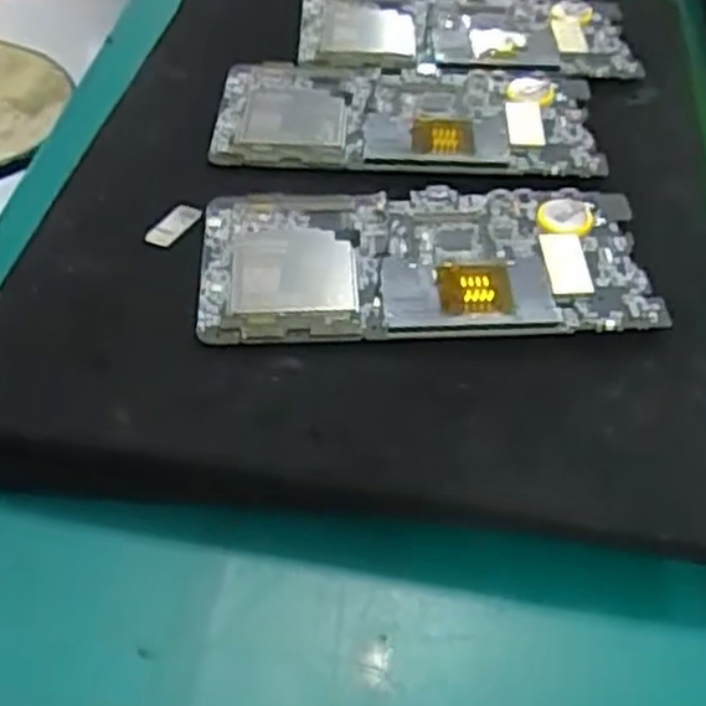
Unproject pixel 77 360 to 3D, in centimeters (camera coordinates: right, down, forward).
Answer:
(-8.9, 0.2, 30.2)

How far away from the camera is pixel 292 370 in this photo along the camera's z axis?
29.9 cm

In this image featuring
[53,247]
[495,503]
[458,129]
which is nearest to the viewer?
[495,503]

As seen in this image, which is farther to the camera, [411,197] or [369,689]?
[411,197]

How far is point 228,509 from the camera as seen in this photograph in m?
0.283

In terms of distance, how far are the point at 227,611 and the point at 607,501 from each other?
0.393 feet

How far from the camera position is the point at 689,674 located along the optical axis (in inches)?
10.63

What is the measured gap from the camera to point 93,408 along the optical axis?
0.282 metres

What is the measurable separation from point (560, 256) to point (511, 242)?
19 mm

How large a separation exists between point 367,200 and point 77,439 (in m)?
0.139

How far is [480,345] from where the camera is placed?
11.88 inches

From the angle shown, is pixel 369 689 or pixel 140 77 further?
pixel 140 77

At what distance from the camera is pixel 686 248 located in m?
0.352

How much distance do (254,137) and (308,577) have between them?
181 millimetres

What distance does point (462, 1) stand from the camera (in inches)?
17.74

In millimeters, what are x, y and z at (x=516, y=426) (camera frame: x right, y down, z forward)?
(50, 22, 279)

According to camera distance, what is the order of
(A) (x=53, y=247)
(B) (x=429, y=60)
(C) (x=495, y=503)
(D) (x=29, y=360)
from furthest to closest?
(B) (x=429, y=60) > (A) (x=53, y=247) > (D) (x=29, y=360) > (C) (x=495, y=503)

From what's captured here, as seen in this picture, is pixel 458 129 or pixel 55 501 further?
pixel 458 129

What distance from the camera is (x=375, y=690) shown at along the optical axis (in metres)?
0.285

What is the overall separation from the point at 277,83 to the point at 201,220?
9.0 centimetres

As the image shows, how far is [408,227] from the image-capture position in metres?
0.334

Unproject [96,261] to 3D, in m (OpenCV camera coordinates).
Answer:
(-0.091, -0.033, 0.332)
